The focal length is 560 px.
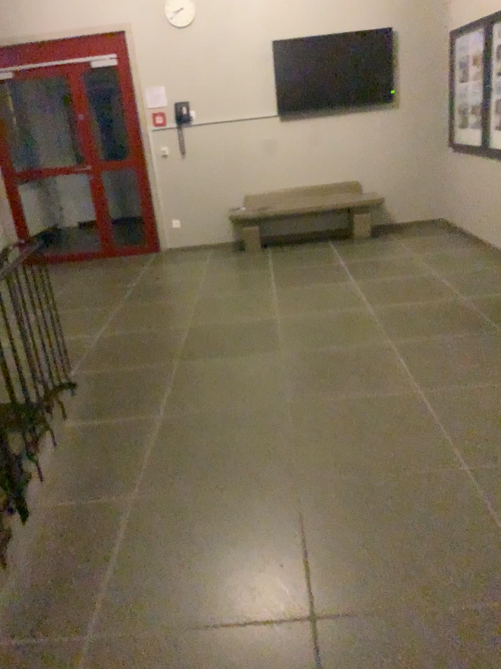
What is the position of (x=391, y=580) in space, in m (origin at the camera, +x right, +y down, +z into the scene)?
(0.45, 0.80, 1.79)

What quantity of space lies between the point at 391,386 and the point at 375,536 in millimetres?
1145

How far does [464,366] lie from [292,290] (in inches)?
75.7

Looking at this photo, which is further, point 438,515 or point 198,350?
point 198,350

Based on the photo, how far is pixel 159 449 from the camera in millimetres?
2658

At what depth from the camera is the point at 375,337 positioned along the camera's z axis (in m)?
3.65

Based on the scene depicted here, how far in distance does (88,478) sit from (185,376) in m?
1.03

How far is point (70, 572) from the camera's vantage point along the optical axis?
1968 mm

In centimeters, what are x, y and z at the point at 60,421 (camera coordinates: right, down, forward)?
(-101, 50, 300)

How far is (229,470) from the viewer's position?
8.02 feet

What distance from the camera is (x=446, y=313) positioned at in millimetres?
3889

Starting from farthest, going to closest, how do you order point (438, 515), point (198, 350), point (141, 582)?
point (198, 350)
point (438, 515)
point (141, 582)

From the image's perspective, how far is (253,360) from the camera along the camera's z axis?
11.5 feet

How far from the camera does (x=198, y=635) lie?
167 cm

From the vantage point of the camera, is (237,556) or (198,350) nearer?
(237,556)

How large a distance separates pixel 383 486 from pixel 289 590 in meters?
0.63

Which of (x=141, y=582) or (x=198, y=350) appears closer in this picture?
(x=141, y=582)

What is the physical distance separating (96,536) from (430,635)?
4.02ft

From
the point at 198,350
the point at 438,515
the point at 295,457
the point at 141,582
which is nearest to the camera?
the point at 141,582

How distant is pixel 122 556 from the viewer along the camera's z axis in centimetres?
201

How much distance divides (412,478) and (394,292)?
2.40 metres

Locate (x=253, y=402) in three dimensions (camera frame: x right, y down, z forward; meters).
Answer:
(0.02, 0.40, 3.01)

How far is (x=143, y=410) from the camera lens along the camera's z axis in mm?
3045
